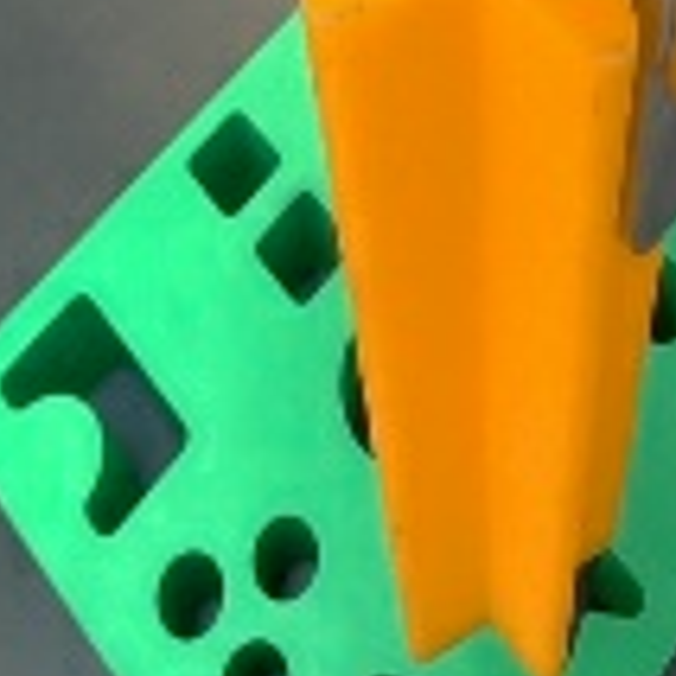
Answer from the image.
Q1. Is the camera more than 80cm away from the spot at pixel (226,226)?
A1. no

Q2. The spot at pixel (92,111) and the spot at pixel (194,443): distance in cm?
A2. Around 15.8cm.

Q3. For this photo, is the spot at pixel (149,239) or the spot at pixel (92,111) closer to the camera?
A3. The spot at pixel (149,239) is closest.

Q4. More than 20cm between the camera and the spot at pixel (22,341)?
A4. yes

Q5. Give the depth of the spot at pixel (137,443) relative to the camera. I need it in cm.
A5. The camera is 40.9cm from the spot at pixel (137,443).

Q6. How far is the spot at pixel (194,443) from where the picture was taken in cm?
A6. That's 35.5cm.

